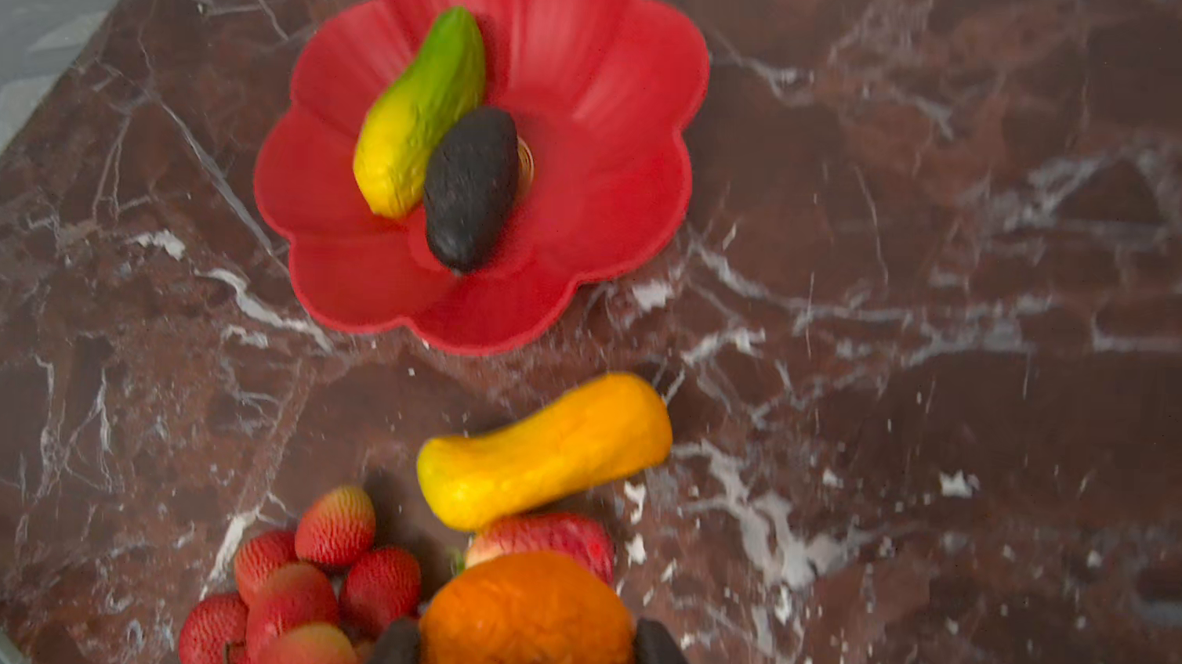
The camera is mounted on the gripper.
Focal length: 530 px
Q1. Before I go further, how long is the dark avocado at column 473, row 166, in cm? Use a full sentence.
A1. Taking its longest dimension, the dark avocado at column 473, row 166 measures about 8.8 cm.

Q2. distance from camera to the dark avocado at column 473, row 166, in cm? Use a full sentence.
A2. The dark avocado at column 473, row 166 has a depth from the camera of 28.3 cm.

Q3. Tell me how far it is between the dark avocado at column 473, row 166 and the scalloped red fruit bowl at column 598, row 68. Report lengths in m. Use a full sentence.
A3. The 3D distance between the dark avocado at column 473, row 166 and the scalloped red fruit bowl at column 598, row 68 comes to 0.106 m.

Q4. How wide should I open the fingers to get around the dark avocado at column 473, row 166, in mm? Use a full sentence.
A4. To grasp the dark avocado at column 473, row 166, the gripper must open about 50 mm.

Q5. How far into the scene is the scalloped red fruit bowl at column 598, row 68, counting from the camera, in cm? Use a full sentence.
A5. The z-distance from the camera to the scalloped red fruit bowl at column 598, row 68 is 32.0 cm.

